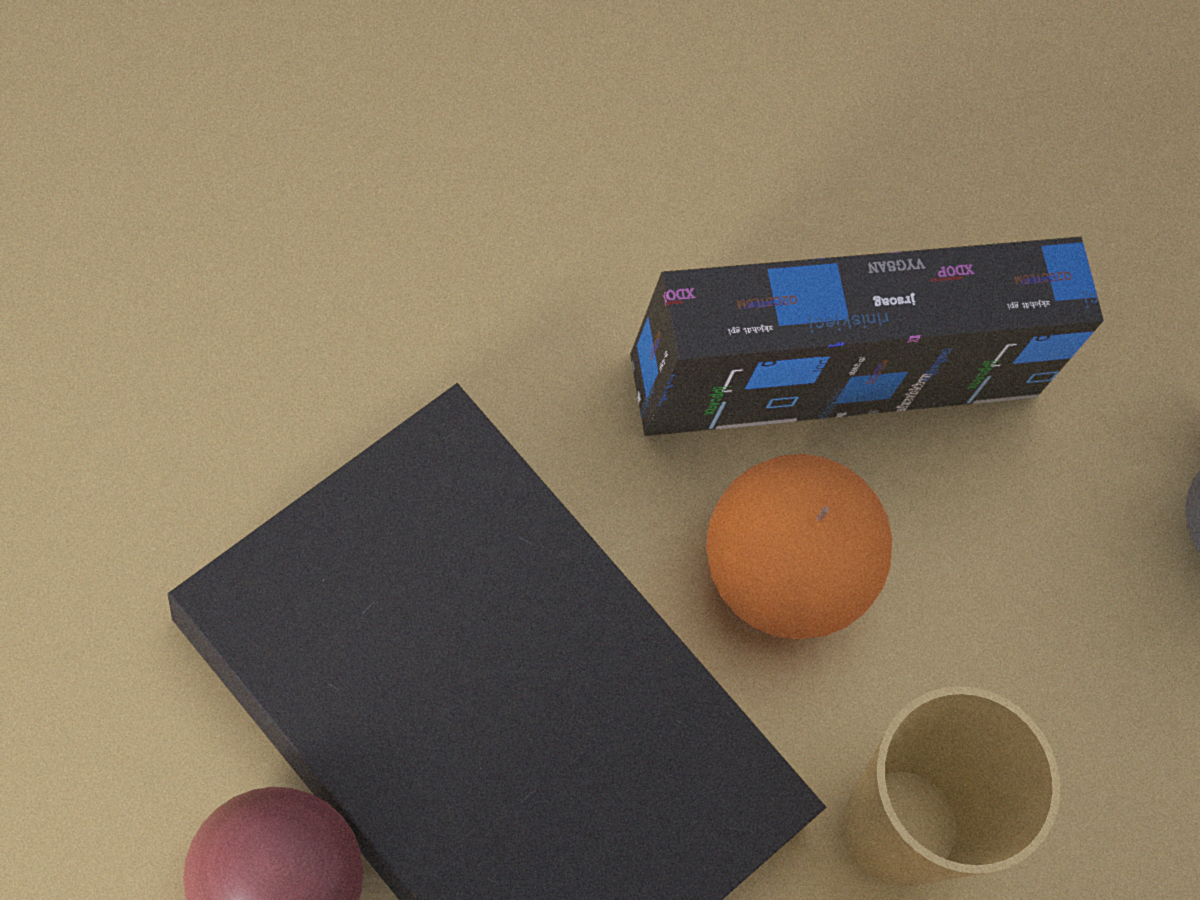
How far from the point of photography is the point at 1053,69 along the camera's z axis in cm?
100.5

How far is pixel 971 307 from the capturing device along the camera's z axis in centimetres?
85.5

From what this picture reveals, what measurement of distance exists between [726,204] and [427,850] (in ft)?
1.09

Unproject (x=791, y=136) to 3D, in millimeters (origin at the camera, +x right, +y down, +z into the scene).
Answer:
(89, -146, 971)

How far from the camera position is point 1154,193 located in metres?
0.99

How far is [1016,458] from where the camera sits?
0.93m

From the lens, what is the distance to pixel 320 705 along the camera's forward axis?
804 millimetres

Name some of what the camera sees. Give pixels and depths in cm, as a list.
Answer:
- cup (953, 790): 85.4 cm

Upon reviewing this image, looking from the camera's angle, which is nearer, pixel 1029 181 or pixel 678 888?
pixel 678 888

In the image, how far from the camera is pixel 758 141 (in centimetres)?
96.7

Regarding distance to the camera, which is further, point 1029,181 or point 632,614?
point 1029,181

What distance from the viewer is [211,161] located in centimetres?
92.4

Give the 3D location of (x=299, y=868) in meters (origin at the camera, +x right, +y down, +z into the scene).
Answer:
(-0.108, 0.151, 0.753)

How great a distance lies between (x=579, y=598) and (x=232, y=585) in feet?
0.45

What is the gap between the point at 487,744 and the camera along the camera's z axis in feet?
2.65

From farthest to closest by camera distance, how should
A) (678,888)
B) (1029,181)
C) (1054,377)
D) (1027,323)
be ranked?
(1029,181), (1054,377), (1027,323), (678,888)

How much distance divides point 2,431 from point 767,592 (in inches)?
12.70

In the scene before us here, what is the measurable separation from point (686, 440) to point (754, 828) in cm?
18.1
